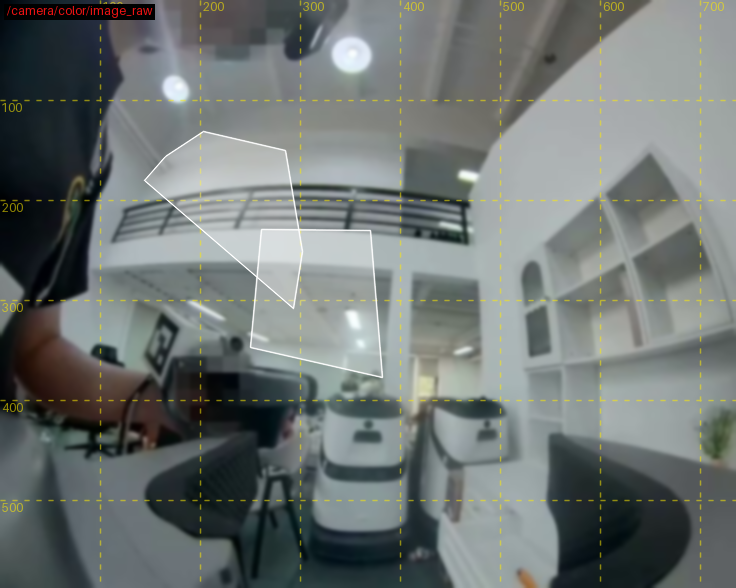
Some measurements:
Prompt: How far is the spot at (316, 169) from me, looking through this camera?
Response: 130.1 inches

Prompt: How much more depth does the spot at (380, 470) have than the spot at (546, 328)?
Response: 7.6 inches

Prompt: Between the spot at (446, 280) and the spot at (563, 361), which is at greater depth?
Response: the spot at (446, 280)

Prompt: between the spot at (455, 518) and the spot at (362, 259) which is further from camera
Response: the spot at (362, 259)

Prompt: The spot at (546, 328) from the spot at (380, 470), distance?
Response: 47.3 inches

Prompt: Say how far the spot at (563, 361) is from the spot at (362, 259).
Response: 77.9 inches

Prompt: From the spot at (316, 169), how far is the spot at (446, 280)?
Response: 100.8 inches

